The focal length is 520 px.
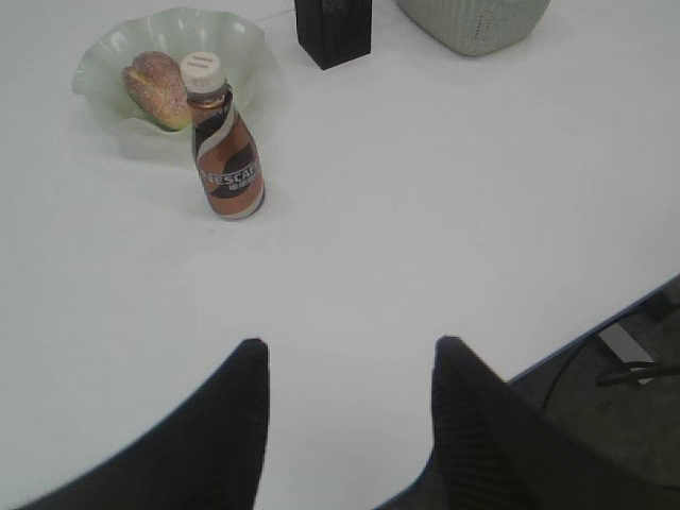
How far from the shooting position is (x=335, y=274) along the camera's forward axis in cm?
47.8

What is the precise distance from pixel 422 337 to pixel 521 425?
1.199ft

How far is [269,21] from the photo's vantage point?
0.721 metres

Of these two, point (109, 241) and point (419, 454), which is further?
point (109, 241)

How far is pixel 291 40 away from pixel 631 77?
42.5 centimetres

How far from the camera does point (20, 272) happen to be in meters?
0.488

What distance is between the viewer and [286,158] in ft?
1.861

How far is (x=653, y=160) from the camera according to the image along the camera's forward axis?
554 mm

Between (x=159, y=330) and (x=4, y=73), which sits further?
(x=4, y=73)

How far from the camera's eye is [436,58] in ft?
2.185

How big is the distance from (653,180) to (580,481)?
1.839 ft

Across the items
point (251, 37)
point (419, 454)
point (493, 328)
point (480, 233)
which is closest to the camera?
point (419, 454)

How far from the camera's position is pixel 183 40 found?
654mm

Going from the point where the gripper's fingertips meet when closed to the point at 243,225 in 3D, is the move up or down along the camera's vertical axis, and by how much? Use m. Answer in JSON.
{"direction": "up", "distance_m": 0.043}

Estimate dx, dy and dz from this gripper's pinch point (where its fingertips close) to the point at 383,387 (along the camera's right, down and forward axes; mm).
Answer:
(31, 87, 295)

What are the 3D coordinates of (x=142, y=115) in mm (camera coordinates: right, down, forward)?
(-224, -139, 595)

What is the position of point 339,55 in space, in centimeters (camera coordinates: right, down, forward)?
(-0.2, -22.8, 65.8)

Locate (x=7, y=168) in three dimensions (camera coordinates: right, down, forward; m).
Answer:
(-0.358, -0.074, 0.567)

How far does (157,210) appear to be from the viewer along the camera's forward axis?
1.732ft

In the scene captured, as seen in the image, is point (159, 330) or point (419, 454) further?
point (159, 330)

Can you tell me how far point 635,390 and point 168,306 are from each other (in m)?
1.141

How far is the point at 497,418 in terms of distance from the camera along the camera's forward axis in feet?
0.274

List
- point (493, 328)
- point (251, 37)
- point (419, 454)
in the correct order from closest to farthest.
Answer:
1. point (419, 454)
2. point (493, 328)
3. point (251, 37)

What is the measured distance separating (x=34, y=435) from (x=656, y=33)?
2.681 feet

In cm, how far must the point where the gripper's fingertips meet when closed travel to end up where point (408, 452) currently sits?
29.9

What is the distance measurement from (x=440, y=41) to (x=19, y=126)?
0.519m

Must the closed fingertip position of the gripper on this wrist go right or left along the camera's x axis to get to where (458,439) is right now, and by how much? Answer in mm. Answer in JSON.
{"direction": "right", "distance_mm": 20}
